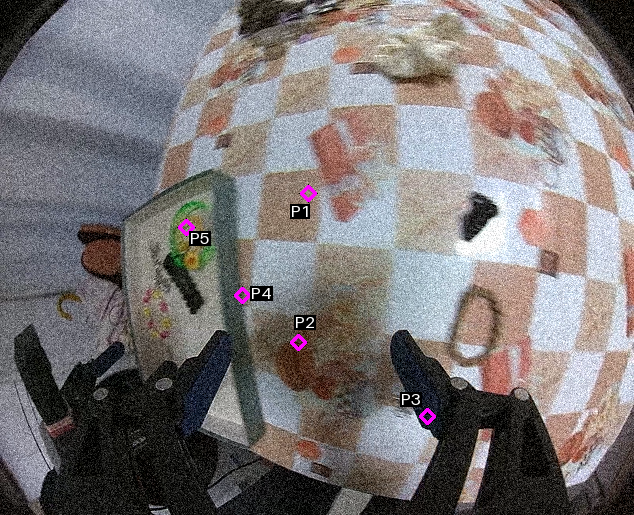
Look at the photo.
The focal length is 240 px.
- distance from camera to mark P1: 21 cm
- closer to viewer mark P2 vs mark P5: mark P2
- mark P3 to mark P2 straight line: 16 cm
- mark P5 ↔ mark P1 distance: 16 cm
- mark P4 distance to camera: 24 cm
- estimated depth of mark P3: 7 cm
